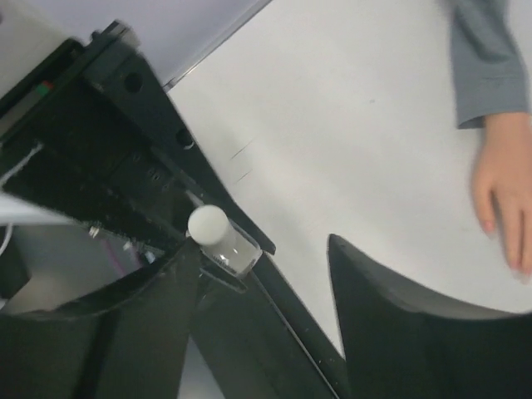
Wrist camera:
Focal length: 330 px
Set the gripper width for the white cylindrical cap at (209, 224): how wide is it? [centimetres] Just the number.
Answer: 1.6
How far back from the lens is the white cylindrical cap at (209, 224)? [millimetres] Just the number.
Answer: 127
